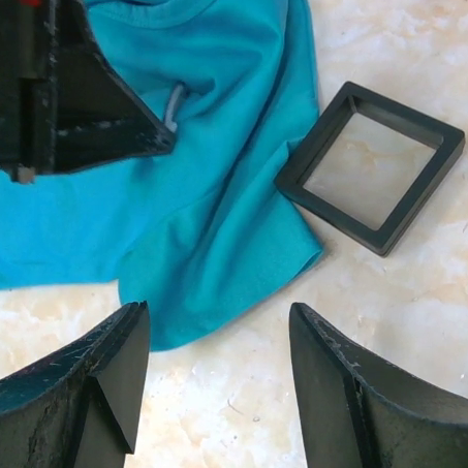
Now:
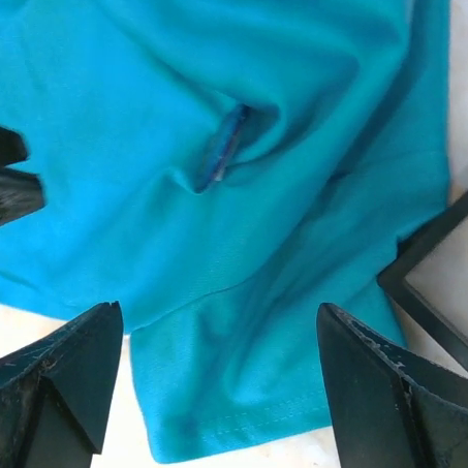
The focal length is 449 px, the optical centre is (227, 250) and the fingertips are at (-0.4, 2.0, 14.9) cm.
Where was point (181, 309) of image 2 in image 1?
[157, 224]
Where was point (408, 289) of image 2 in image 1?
[308, 194]
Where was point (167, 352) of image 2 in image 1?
[146, 255]
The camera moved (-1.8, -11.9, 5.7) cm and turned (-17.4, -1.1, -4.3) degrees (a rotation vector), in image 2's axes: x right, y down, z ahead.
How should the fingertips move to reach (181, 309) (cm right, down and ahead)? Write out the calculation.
Same point in image 1: (157, 224)
Lens distortion: small
With the camera's turn undone = (157, 224) rotated by (17.4, 1.1, 4.3) degrees = (169, 75)
Disparity in y = 75 - 309 = -234 px
Pixels from centre = 75 - 250 = -175 px
Depth = (focal length * move down - pixels from centre * move ahead) / disparity = (449 * (-11.9) - (-175) * 5.7) / (-234) = (-5343.1 - (-997.5)) / (-234) = -4345.6 / (-234) = 18.6 cm
Right of the camera = (x - centre x) * depth / focal length = (181 - 227) * 18.6 / 449 = -1.9 cm
Down from the camera = (y - centre y) * depth / focal length = (309 - 250) * 18.6 / 449 = 2.4 cm
Offset = (right, down, depth) - fingertips = (-1.9, 2.4, 18.6) - (-0.4, 2.0, 14.9) = (-1.5, 0.4, 3.7) cm
Would closing now pinch that exact spot? no
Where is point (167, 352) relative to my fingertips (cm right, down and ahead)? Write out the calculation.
Same point in image 1: (146, 255)
Lens distortion: small
With the camera's turn undone = (146, 255) rotated by (17.4, 1.1, 4.3) degrees = (157, 109)
Disparity in y = 109 - 352 = -243 px
Pixels from centre = 109 - 250 = -141 px
Depth = (focal length * move down - pixels from centre * move ahead) / disparity = (449 * (-11.9) - (-141) * 5.7) / (-243) = (-5343.1 - (-803.7)) / (-243) = -4539.4 / (-243) = 18.7 cm
Right of the camera = (x - centre x) * depth / focal length = (167 - 227) * 18.7 / 449 = -2.5 cm
Down from the camera = (y - centre y) * depth / focal length = (352 - 250) * 18.7 / 449 = 4.2 cm
Offset = (right, down, depth) - fingertips = (-2.5, 4.2, 18.7) - (-0.4, 2.0, 14.9) = (-2.1, 2.2, 3.8) cm
Would closing now pinch that exact spot? no
